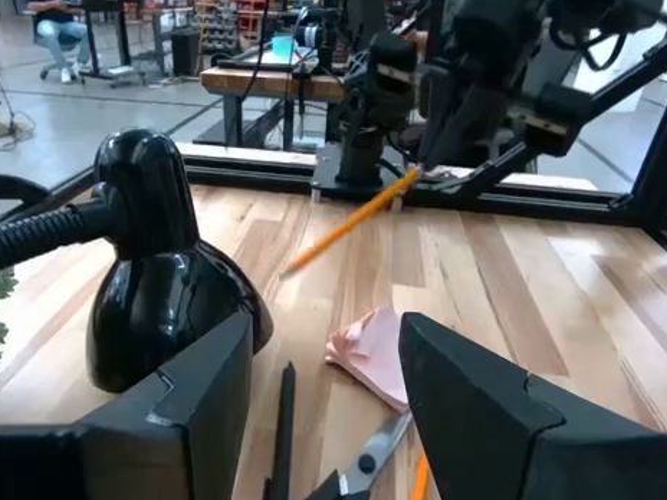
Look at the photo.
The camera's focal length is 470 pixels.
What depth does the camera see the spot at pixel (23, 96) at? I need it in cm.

431.0 centimetres

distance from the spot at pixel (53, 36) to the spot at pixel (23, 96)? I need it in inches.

32.6 inches

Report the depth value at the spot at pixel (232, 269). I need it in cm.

31.6 centimetres

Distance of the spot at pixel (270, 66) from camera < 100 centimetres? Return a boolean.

false

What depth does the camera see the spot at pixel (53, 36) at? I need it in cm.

465.9 centimetres

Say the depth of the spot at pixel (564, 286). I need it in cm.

48.8 centimetres

